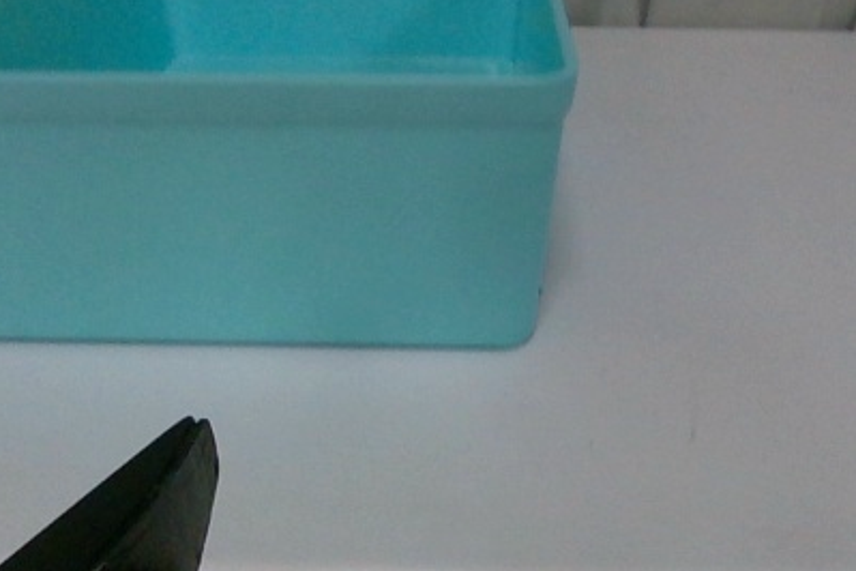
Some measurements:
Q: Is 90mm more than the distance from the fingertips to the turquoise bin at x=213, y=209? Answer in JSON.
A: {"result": false}
